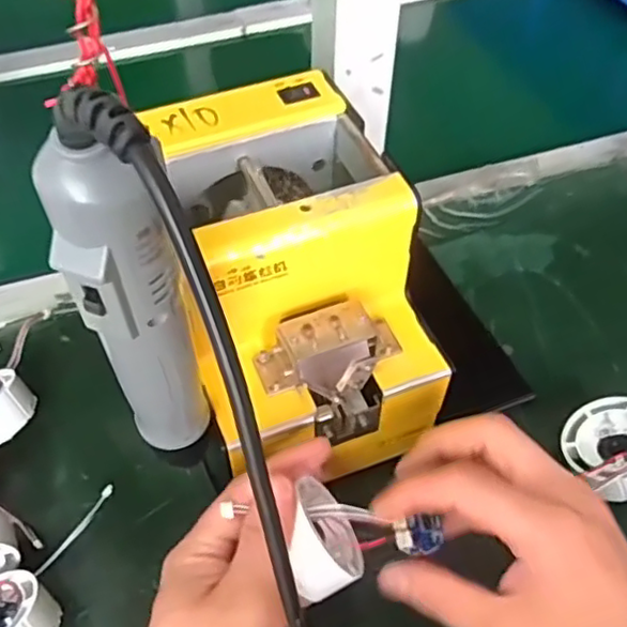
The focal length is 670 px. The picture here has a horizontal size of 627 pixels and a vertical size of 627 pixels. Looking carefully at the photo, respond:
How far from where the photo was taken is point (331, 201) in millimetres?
329

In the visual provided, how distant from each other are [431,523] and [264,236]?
0.150 m

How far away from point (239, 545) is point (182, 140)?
0.680 feet

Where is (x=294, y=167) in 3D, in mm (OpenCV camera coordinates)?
(-11, -81, 396)

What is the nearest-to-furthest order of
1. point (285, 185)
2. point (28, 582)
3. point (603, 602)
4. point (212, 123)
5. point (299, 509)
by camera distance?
point (603, 602) → point (299, 509) → point (28, 582) → point (212, 123) → point (285, 185)

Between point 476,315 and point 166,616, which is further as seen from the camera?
point 476,315

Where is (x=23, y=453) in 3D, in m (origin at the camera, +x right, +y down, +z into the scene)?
(-0.180, 0.087, 0.402)

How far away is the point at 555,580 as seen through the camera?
250mm

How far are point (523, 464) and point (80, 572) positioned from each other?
0.234m

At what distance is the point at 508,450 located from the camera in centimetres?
28.5

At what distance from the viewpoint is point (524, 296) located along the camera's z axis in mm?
491

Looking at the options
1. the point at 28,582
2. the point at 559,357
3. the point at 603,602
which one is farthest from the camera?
the point at 559,357

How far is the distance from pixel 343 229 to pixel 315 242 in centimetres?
1.5

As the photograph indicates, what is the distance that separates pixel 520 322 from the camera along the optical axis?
474 millimetres

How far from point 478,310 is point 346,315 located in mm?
171

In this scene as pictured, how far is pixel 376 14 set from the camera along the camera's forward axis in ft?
1.360

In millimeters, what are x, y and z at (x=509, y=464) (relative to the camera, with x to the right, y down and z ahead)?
(83, 65, 282)

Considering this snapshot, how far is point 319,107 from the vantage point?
38.1 cm

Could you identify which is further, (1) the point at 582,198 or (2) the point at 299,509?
(1) the point at 582,198

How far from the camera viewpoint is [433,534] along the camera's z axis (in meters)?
0.294

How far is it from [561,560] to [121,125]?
216 millimetres

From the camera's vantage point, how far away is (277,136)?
0.376 metres
